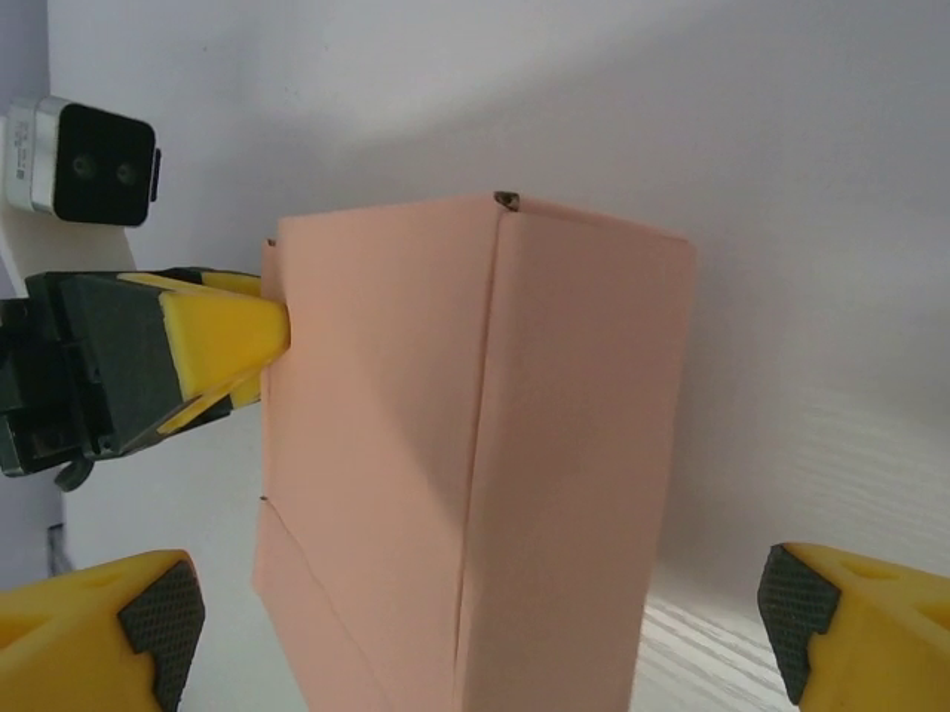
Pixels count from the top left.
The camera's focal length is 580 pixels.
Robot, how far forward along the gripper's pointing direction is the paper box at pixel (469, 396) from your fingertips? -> 1.2 cm
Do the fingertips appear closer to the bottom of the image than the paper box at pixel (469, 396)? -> yes
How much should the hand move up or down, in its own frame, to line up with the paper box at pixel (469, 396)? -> 2.7 cm up
